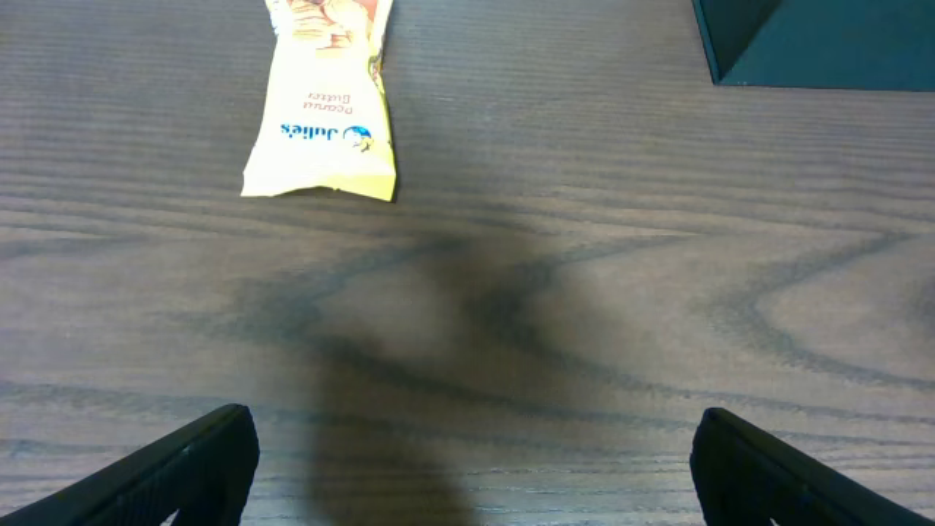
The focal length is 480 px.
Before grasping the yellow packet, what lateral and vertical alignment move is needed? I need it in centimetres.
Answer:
left: 6.4 and up: 2.7
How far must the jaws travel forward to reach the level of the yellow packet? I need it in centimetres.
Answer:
13.7
